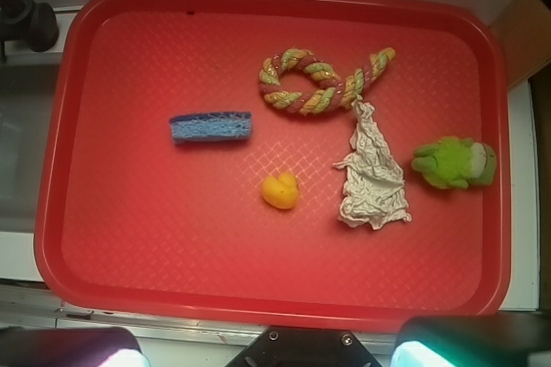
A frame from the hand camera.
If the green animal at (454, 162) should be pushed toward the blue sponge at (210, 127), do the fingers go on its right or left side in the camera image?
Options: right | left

right

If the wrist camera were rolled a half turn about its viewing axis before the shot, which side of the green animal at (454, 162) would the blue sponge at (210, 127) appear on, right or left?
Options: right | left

right

